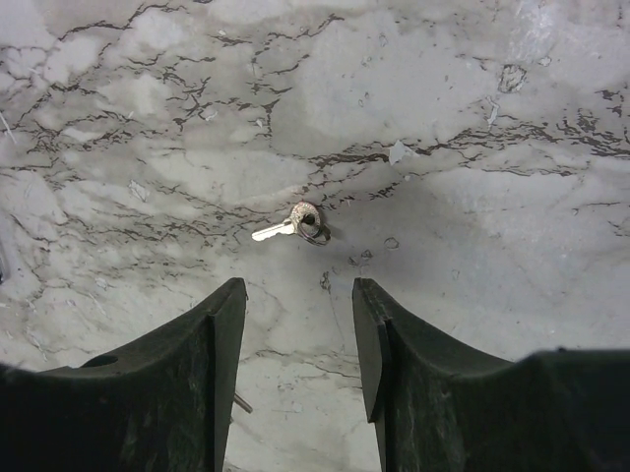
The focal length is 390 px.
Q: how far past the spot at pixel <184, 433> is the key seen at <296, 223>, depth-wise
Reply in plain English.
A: 94 mm more distance.
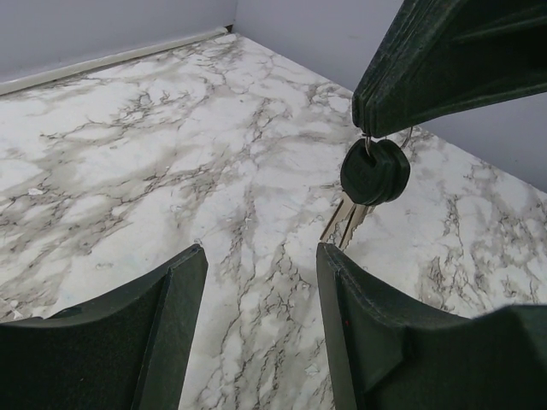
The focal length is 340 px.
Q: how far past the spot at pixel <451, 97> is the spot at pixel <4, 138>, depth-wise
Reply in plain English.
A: 214 mm more distance.
